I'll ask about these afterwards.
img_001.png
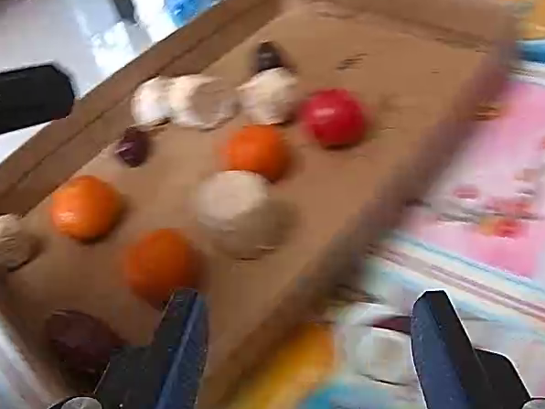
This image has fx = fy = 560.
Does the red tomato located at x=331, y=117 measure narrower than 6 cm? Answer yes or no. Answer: Yes
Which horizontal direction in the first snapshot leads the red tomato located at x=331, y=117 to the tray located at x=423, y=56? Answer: Right
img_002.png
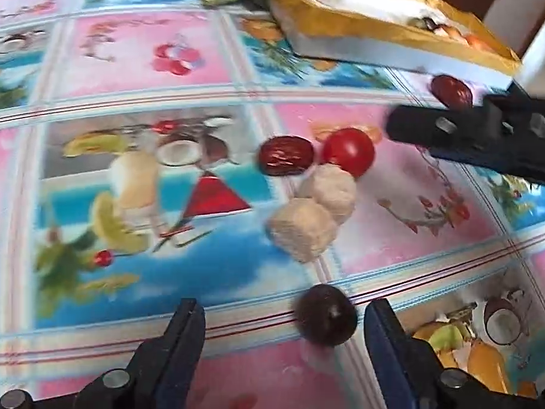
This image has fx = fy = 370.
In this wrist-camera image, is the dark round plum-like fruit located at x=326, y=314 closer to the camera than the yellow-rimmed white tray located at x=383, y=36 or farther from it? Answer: Closer
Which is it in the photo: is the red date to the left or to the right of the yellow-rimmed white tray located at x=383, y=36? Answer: Left
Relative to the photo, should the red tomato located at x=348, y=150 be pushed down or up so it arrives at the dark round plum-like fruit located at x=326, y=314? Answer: Down
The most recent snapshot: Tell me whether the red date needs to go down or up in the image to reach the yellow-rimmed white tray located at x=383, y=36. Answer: Up
